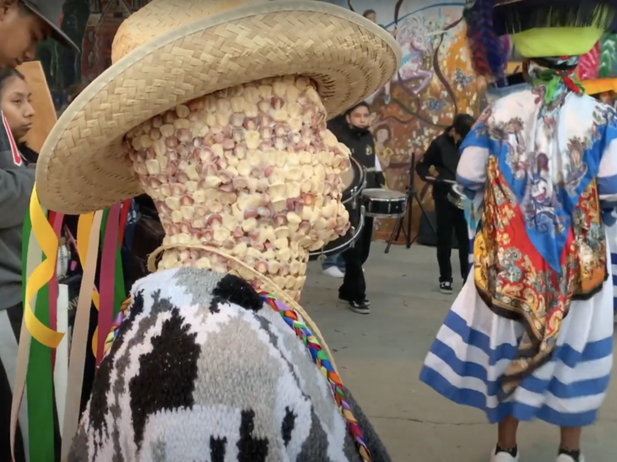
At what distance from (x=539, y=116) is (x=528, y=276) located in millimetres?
640

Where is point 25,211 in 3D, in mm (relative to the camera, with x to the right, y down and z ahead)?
(-702, -49, 1596)

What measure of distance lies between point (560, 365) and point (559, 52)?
124 cm

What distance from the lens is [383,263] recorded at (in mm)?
6963

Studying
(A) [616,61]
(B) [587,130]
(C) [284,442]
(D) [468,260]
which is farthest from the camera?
(D) [468,260]

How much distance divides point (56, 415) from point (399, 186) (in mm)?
6574

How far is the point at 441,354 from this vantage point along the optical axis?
268cm

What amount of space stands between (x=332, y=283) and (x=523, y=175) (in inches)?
147

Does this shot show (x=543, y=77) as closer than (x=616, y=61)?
Yes

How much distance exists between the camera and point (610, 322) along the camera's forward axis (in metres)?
2.45

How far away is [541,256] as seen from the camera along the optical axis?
2.44 metres

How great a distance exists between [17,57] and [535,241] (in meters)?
1.91

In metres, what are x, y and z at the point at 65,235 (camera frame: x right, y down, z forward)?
(-0.80, 0.02, 2.11)

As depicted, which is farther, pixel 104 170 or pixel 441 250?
pixel 441 250

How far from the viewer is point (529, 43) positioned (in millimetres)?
2500

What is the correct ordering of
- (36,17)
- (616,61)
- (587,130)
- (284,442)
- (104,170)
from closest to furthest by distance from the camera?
1. (284,442)
2. (104,170)
3. (36,17)
4. (587,130)
5. (616,61)

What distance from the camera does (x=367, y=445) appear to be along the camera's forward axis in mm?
1065

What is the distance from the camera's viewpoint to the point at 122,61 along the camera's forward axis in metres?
0.87

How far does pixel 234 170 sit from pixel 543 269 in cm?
185

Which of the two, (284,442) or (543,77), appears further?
(543,77)

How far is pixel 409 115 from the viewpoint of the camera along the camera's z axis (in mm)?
7921

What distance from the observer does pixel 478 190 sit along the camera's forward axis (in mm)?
2715

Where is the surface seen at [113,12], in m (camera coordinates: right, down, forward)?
(-2.22, -2.50, 7.29)
